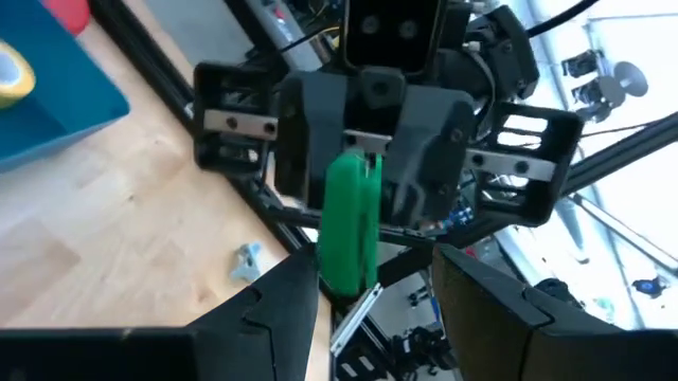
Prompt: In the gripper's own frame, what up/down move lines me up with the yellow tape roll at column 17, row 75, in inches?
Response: It's 2.0 inches up in the gripper's frame.

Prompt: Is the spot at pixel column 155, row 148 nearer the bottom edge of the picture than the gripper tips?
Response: No.

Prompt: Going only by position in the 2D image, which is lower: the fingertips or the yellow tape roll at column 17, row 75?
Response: In the 2D image, the fingertips appear lower than the yellow tape roll at column 17, row 75.

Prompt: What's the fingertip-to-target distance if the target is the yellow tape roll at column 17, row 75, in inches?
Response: My estimate: 13.7 inches.

